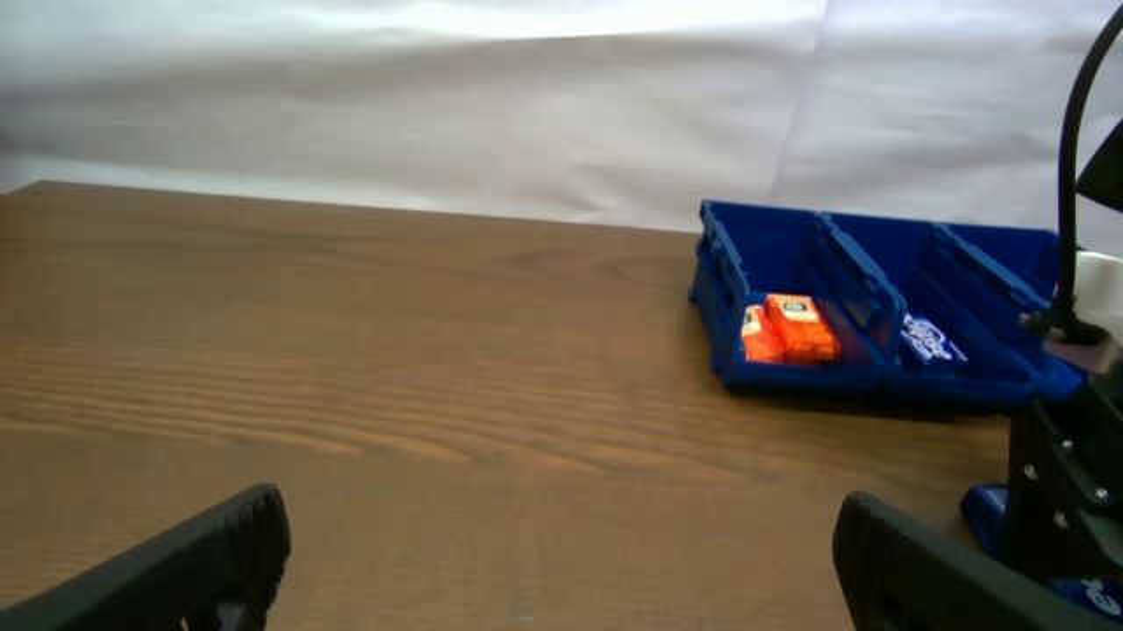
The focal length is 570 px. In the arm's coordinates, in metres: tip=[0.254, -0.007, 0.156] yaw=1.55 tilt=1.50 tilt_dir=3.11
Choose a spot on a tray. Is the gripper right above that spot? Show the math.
Tray: pixel (983, 379)
Going straight down, the gripper lands: below the image
Gap right in the image ≈ 0.301 m
Gap up in the image ≈ 0.271 m
Image right, in the arm's axes = (cos(yaw), sin(yaw)) = (cos(1.55), sin(1.55)) = (0.021, 1.000)
Image up, in the arm's axes = (-sin(yaw), cos(yaw)) = (-1.000, 0.021)
Move = gap right × image right + gap up × image up = 0.301 × (0.021, 1.000) + 0.271 × (-1.000, 0.021) = (-0.265, 0.307) m
Target = tip + move = (0.254, -0.007) + (-0.265, 0.307) = (-0.011, 0.300) m
Distance to move = √((-0.265)² + 0.307²) = 0.406 m
Lined up (within 0.02 m)? 0.406 ≥ 0.02, so no
